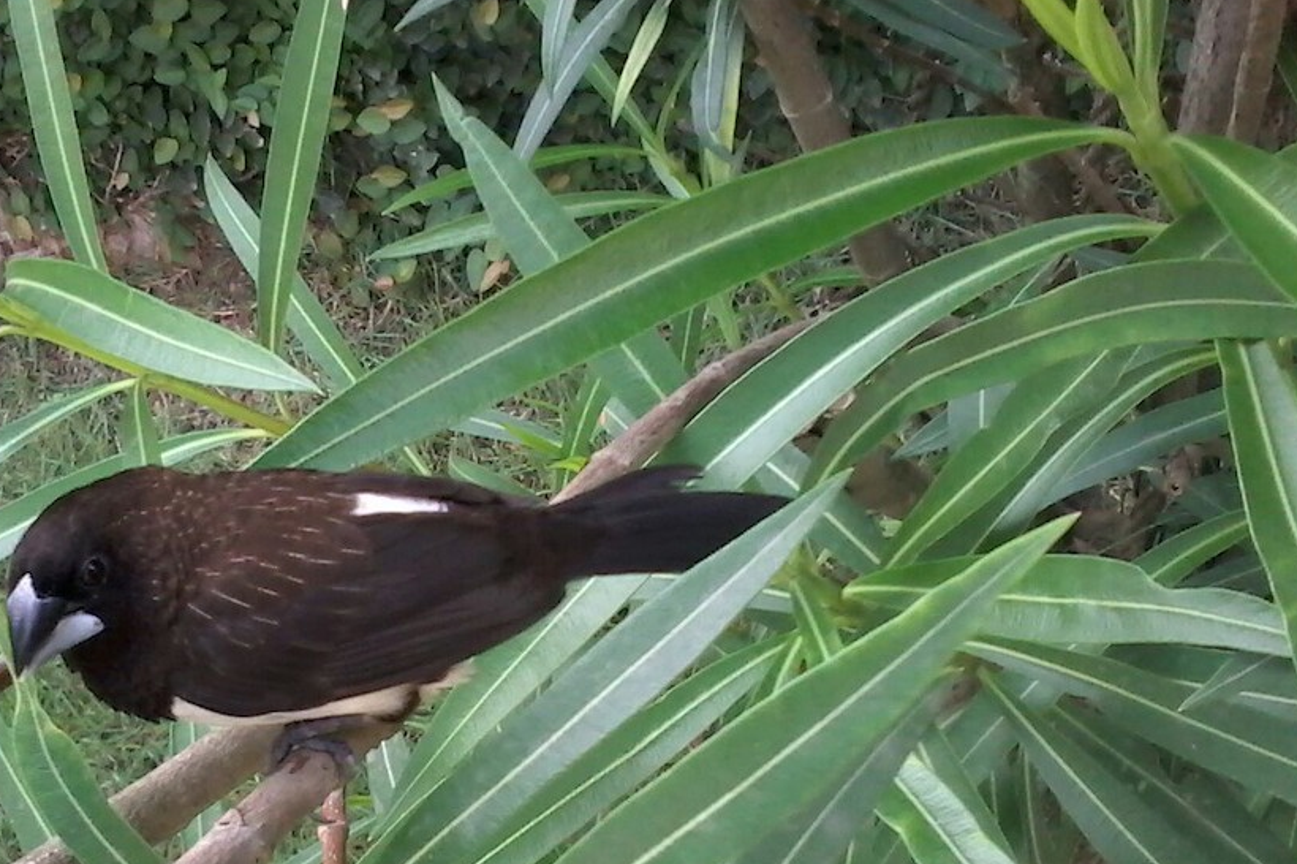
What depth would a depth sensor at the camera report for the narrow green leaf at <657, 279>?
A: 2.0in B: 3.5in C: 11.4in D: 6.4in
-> C: 11.4in
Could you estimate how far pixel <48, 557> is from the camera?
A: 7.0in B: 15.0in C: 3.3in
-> B: 15.0in
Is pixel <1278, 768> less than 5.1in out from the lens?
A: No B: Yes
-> A: No
